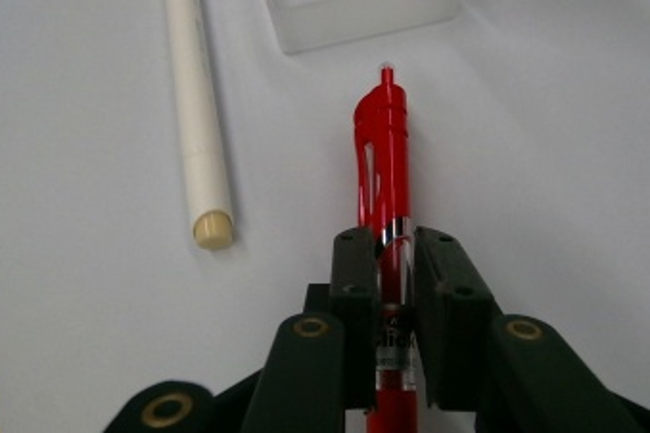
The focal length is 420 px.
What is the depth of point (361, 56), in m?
0.156
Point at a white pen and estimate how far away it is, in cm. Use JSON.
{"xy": [208, 205], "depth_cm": 12.6}
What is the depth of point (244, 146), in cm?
14.2
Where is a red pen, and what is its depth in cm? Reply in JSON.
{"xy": [380, 113], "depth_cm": 10.3}
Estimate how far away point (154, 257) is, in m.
0.128
